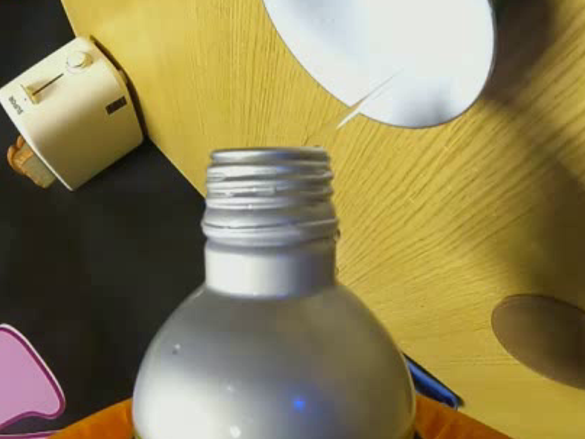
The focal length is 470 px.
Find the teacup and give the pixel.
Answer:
[381,0]

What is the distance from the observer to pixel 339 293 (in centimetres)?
9.3

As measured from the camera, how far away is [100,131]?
2.073 ft

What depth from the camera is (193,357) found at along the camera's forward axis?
8.3 cm

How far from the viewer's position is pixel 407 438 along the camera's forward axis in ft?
0.297

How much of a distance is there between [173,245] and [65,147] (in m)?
0.227

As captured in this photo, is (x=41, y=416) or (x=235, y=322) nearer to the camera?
(x=235, y=322)

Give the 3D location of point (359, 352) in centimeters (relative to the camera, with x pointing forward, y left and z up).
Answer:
(8.6, -1.3, -2.9)

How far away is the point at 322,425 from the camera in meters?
0.076

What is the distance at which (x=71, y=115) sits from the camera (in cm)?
57.7

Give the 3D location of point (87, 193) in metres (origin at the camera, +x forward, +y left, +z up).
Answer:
(0.656, 0.312, 0.042)

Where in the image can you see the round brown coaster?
[561, 341]

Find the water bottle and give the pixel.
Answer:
[272,415]

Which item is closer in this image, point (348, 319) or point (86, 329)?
point (348, 319)

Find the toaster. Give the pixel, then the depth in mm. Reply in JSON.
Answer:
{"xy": [70, 112], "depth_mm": 575}

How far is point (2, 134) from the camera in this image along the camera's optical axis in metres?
0.651

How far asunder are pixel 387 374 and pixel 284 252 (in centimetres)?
3.6

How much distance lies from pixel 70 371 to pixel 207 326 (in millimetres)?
578

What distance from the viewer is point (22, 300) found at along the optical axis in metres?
0.566

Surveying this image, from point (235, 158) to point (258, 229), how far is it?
1.6cm
